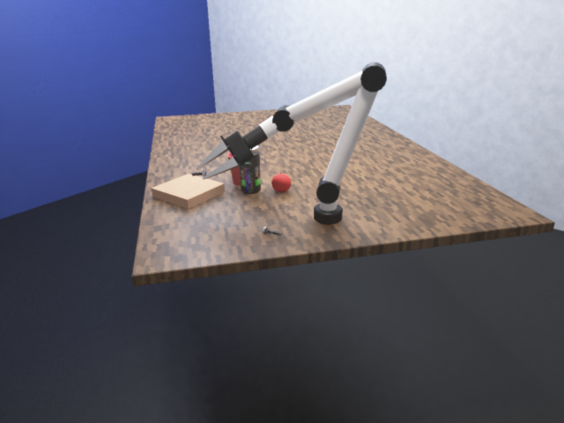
Estimate the distance from the camera to the jar seen at (251, 174).
Answer:
around 1.41 metres
Tell me how far into the scene the box seen at (188, 190) sits, measured from the camera.
Answer:
around 1.40 metres
Between the spot at pixel (196, 200) and the spot at pixel (20, 298), what's closest to the camera?
Answer:
the spot at pixel (196, 200)
Who is nearer to the camera, the spot at pixel (83, 303) or the spot at pixel (361, 158)?
Answer:
the spot at pixel (361, 158)
